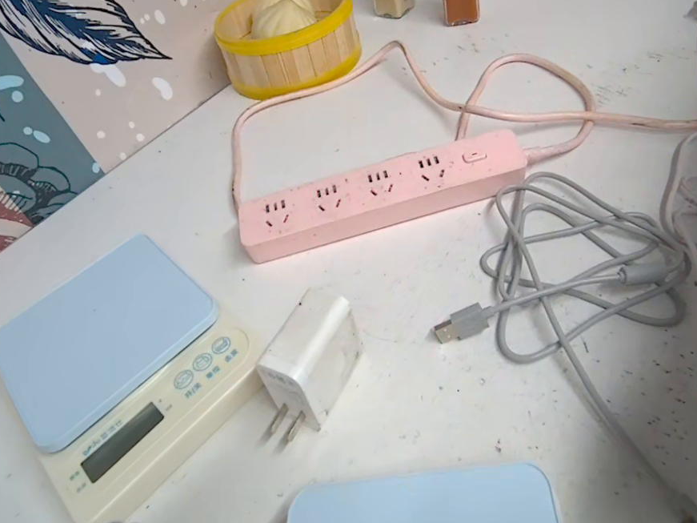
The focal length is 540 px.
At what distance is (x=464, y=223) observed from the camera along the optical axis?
0.415 meters

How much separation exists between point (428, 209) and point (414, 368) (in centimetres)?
13.3

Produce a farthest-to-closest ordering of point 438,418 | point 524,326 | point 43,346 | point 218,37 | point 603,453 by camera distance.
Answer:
point 218,37, point 43,346, point 524,326, point 438,418, point 603,453

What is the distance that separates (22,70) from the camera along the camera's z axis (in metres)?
0.560

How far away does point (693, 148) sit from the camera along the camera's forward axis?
0.411m

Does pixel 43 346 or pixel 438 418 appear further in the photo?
pixel 43 346

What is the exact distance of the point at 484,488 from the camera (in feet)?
0.821

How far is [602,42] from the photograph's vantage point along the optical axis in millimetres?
549

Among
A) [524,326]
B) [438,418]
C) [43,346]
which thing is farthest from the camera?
[43,346]

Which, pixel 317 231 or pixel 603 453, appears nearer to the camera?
pixel 603 453

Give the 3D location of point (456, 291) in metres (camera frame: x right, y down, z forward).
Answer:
(0.077, 0.019, 0.373)

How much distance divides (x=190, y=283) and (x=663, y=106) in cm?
42.2

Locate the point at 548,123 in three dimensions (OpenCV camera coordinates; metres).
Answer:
(0.183, -0.118, 0.472)

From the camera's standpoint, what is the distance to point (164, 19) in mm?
650

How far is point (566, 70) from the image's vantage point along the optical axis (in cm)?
52.9

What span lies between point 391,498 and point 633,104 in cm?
39.7

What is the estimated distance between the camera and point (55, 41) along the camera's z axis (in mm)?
574

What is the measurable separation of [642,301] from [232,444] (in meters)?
0.268

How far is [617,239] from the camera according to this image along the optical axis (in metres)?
0.369

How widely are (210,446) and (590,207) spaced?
12.14 inches

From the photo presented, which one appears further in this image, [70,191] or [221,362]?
[70,191]

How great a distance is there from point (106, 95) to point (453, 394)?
0.512m

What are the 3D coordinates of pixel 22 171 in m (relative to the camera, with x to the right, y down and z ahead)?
(-0.329, -0.087, 0.580)
